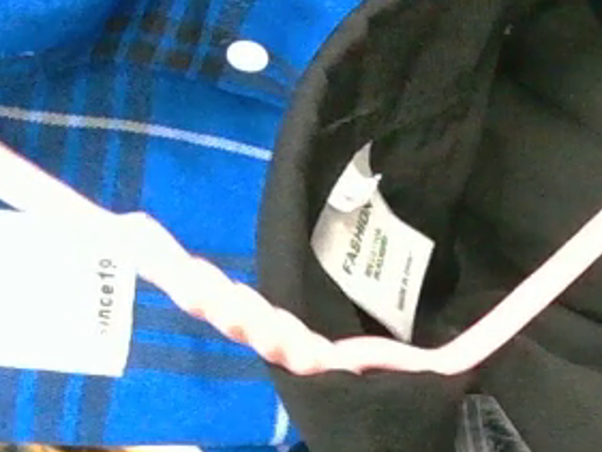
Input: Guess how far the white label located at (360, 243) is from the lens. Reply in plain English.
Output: The white label located at (360, 243) is at a depth of 16.3 centimeters.
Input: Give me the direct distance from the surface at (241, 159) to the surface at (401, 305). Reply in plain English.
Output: A straight line from the surface at (241, 159) to the surface at (401, 305) would be 10.8 centimeters long.
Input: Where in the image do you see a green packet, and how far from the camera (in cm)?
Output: The camera can't see the green packet from here.
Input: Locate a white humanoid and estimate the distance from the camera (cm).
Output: I can't answer that: there isn't a white humanoid in the photo.
